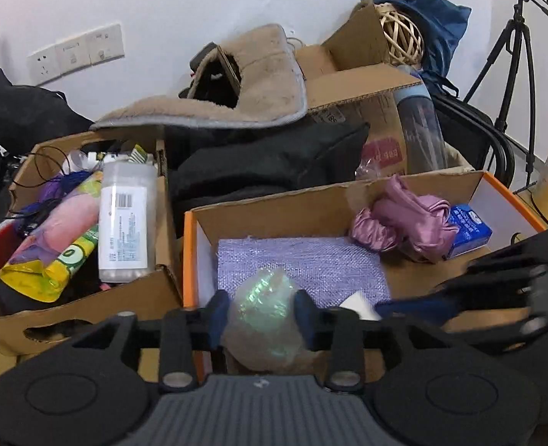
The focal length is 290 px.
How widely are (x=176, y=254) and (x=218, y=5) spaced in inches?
24.61

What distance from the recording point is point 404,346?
0.231 feet

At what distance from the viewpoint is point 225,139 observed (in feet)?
0.96

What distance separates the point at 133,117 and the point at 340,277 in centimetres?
29.0

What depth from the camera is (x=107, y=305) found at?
0.549 feet

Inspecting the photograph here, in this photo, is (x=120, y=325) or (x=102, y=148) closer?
(x=120, y=325)

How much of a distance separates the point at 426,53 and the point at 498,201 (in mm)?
537

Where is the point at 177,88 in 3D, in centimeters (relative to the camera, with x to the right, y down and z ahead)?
(-23.5, -33.3, 62.2)

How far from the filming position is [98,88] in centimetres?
54.3

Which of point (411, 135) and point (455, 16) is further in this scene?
point (455, 16)

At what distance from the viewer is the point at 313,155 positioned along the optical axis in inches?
10.43

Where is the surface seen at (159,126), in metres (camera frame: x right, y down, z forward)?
(-0.146, -0.124, 0.332)

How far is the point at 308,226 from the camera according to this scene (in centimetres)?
24.4

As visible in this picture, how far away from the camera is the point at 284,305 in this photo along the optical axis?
5.63 inches

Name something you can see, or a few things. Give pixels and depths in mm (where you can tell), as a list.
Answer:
- tripod (517,66)
- crumpled iridescent plastic bag (264,317): 140 mm
- water bottle (419,124)
- black cushion (264,162): 263 mm
- white bottle (125,219): 169 mm
- blue packet (469,231): 252 mm

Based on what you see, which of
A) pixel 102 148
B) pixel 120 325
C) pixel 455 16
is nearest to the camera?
pixel 120 325

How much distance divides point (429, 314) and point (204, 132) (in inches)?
10.88

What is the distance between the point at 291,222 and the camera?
0.24 meters
